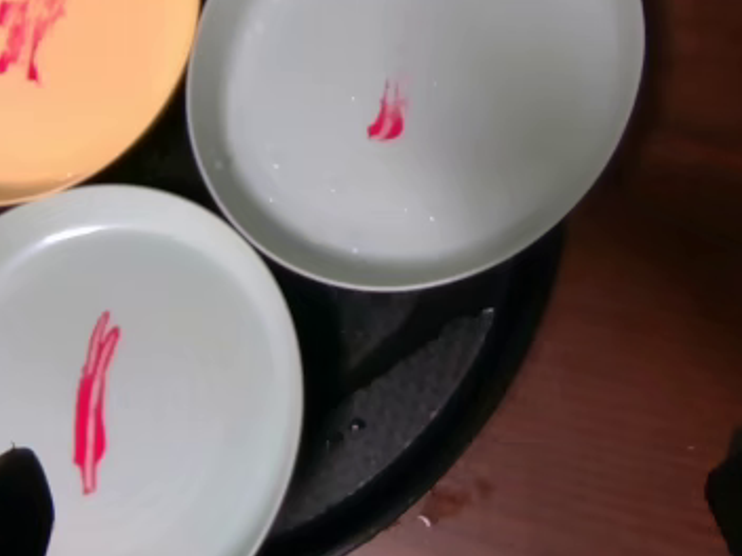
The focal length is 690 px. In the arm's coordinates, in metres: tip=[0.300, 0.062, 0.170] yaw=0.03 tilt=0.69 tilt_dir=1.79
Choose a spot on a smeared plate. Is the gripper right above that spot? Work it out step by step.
Smeared plate: pixel (87, 342)
Where the gripper would land: (435, 449)
Offset right in the image ≈ -0.145 m
Offset up in the image ≈ 0.040 m
Image right, in the arm's axes = (cos(yaw), sin(yaw)) = (cos(0.03), sin(0.03)) = (1.000, 0.030)
Image up, in the arm's axes = (-sin(yaw), cos(yaw)) = (-0.030, 1.000)
Move = offset right × image right + offset up × image up = -0.145 × (1.000, 0.030) + 0.040 × (-0.030, 1.000) = (-0.146, 0.036) m
Goal = tip + move = (0.300, 0.062) + (-0.146, 0.036) = (0.154, 0.098) m
Length of the move = √((-0.146)² + 0.036²) = 0.150 m
Lined up (within 0.02 m)? 0.150 ≥ 0.02, so no
